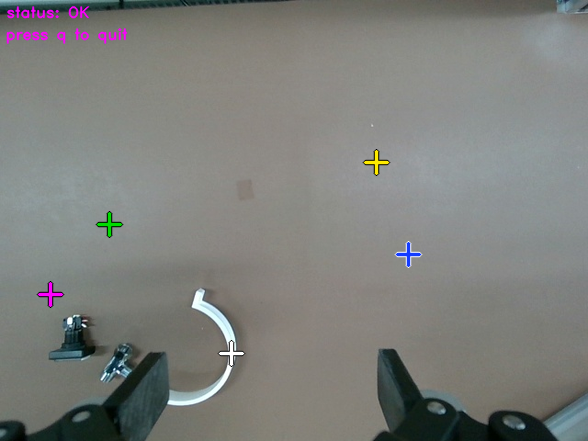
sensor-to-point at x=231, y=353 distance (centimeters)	54
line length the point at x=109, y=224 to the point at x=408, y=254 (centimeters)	46
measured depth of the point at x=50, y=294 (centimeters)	55
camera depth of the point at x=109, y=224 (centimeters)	54
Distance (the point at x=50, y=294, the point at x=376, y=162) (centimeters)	54
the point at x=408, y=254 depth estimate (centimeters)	54
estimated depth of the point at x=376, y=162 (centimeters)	54
